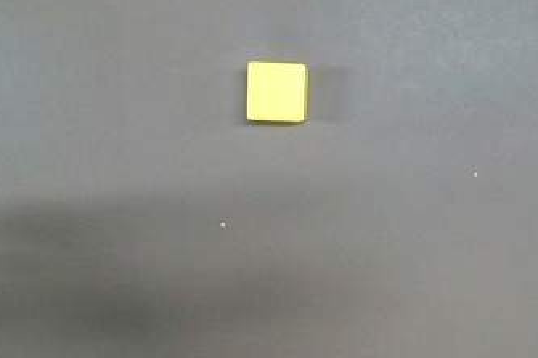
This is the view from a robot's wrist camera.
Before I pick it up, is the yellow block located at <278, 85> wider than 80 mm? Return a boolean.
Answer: False
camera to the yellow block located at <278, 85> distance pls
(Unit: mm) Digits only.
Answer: 526
